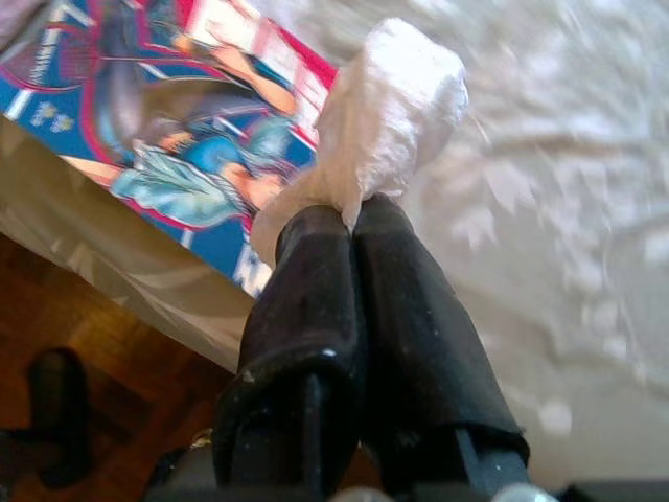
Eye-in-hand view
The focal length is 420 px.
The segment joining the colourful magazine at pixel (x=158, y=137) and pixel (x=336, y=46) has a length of 5.0 inches.
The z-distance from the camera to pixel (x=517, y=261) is 11.7 inches.
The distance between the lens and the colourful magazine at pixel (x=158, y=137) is 9.7 inches.
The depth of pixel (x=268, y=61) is 10.3 inches.
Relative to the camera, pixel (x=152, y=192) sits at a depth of 9.5 inches.
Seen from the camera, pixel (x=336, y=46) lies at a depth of 10.8 inches.
